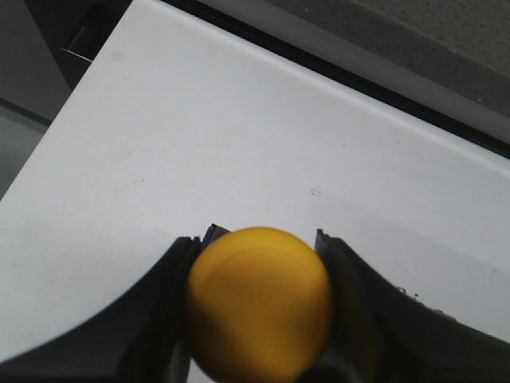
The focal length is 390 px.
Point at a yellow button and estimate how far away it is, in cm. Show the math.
Pixel: (259, 295)
Opposite edges: (186, 305), (331, 305)
Span in pixels = 331 - 186 = 145 px
Real span ~ 3.7 cm
Depth = focal length * real span / span in pixels = 390 * 3.7 / 145 = 10.0 cm
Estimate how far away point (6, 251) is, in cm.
29.2
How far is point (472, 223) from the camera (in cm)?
36.6
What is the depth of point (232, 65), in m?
0.37
